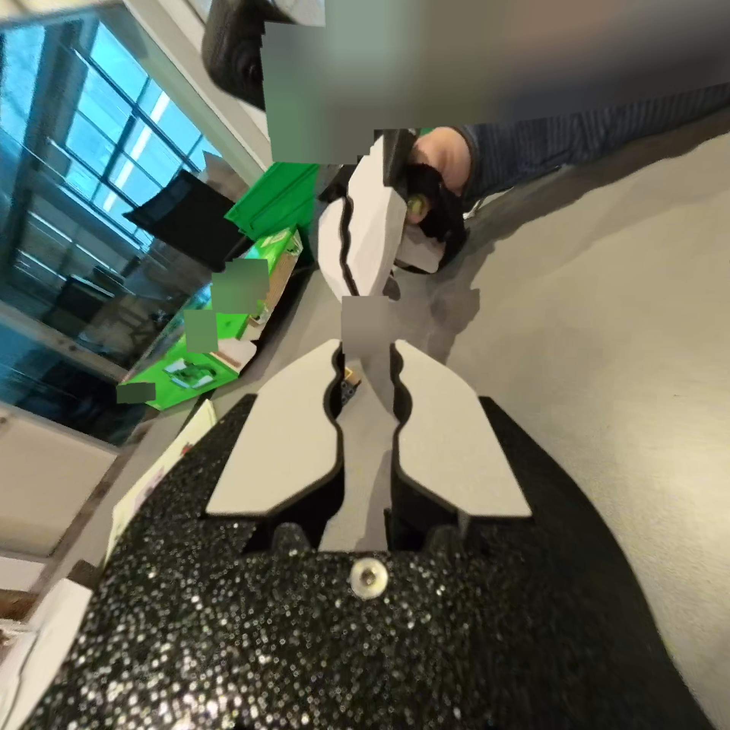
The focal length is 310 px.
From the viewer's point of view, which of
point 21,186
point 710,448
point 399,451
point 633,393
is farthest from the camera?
point 21,186

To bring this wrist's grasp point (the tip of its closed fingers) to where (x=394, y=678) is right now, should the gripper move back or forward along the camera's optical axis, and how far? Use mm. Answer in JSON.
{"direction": "back", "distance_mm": 104}

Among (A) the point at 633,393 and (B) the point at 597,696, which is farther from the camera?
(A) the point at 633,393

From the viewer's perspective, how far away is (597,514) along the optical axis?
63 millimetres

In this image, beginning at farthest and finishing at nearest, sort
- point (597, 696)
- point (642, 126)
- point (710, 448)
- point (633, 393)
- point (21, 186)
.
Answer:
point (21, 186)
point (642, 126)
point (633, 393)
point (710, 448)
point (597, 696)

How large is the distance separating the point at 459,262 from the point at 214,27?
200mm

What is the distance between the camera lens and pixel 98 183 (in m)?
4.392

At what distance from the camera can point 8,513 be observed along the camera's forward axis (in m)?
2.507

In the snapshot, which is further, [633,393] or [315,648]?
[633,393]

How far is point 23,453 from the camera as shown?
2643mm

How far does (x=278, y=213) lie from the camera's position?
44.4 centimetres

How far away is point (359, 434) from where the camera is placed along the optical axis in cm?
20.7

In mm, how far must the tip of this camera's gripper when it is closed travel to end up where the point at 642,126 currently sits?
228

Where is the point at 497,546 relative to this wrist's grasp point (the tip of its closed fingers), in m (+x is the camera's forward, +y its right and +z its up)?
(-0.086, 0.024, -0.043)

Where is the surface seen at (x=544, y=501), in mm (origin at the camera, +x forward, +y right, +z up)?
(65, 38, -29)

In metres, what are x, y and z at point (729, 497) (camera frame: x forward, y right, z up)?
(0.094, 0.112, -0.040)

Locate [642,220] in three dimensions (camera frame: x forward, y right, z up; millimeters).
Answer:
(168, 153, 79)

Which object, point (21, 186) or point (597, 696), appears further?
point (21, 186)

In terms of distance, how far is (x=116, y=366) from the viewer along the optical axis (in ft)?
10.715

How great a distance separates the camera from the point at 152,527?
0.060 m

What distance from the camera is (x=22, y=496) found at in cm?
258.9

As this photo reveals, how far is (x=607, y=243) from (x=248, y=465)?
21.6 cm

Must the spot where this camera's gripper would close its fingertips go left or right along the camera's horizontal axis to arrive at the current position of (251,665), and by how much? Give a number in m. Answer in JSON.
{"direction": "left", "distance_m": 0.016}

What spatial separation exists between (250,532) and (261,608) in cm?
1.6

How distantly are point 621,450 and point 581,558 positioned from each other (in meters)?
0.084

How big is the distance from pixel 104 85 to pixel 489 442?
570.3 cm

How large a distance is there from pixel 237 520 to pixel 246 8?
21.8 centimetres
